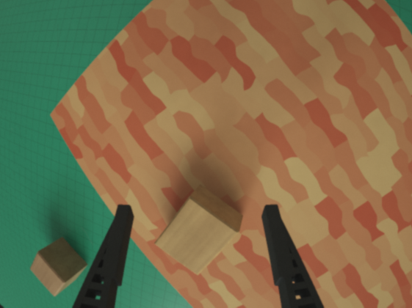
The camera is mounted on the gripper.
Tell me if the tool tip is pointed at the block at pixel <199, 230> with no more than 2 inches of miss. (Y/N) Y.
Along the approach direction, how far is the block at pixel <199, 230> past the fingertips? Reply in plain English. Still 0.3 inches.
